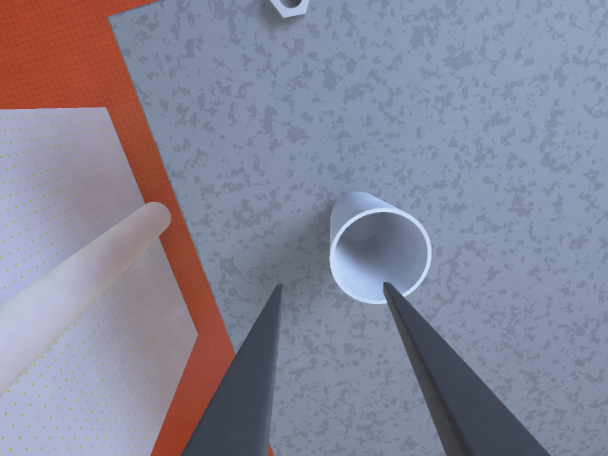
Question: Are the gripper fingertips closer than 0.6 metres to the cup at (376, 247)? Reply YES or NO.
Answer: YES

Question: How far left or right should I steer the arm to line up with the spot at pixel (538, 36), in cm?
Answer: 20.2 centimetres to the right

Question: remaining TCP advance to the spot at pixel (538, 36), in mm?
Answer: about 267 millimetres

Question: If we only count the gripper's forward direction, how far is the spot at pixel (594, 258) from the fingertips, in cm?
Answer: about 26.8 centimetres

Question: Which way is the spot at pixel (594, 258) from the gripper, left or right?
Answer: right

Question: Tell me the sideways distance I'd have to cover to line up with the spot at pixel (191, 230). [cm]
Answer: 12.5 centimetres to the left

